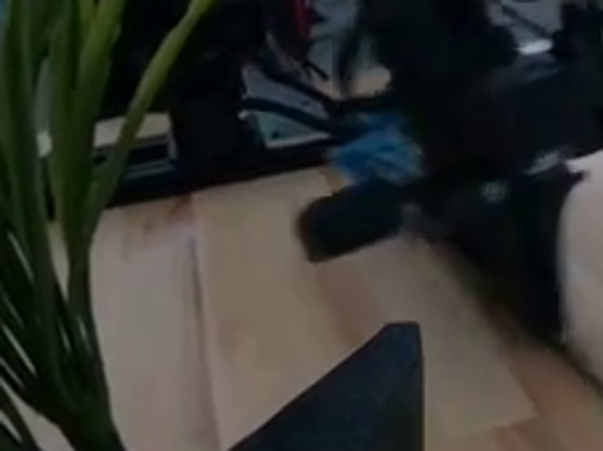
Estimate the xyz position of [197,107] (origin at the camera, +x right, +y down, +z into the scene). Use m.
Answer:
(-0.067, -0.080, 0.610)

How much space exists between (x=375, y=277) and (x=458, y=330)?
0.07 m

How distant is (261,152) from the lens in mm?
620

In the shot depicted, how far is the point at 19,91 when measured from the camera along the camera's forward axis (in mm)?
181

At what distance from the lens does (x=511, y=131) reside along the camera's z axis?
1.153 ft

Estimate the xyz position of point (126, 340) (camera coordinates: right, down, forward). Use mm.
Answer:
(-87, 59, 472)

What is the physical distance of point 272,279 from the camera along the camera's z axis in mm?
499

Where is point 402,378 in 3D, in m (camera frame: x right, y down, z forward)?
(0.010, 0.015, 0.086)

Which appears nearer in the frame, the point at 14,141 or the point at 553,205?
the point at 14,141

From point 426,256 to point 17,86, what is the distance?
13.38 inches

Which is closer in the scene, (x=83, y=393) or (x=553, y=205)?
(x=83, y=393)

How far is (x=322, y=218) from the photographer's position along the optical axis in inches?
14.49

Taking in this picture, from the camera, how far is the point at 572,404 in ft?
1.20

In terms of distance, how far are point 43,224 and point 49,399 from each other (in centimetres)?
4.0

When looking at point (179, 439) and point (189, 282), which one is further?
point (189, 282)

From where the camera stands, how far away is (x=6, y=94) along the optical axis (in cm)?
18.1

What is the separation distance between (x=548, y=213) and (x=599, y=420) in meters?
0.10

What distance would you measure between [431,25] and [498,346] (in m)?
0.16

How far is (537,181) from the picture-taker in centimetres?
37.9

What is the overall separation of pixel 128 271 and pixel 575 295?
0.856ft

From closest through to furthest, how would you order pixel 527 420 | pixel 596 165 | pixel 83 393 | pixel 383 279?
pixel 83 393, pixel 527 420, pixel 383 279, pixel 596 165

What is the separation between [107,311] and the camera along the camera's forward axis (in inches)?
19.74

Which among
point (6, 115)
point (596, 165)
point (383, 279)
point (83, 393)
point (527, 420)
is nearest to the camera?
point (6, 115)
